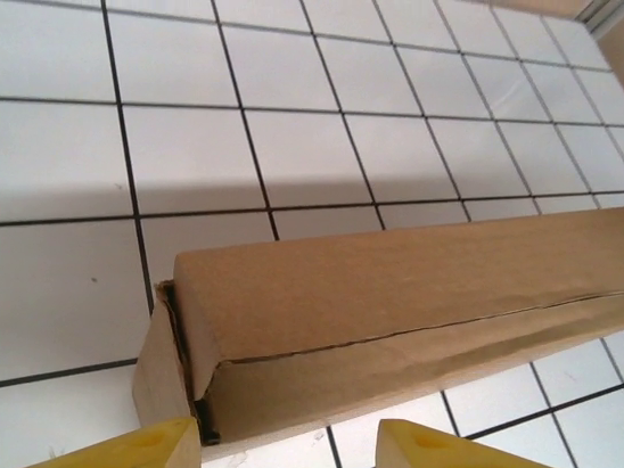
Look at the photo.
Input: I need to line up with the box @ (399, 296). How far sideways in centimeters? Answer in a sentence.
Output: The left-right offset of the box @ (399, 296) with respect to the end effector is 3.6 cm right.
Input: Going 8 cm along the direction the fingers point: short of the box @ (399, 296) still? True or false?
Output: false
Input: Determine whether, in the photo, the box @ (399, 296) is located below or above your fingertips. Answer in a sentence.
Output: In the photo, the box @ (399, 296) is above the fingertips.
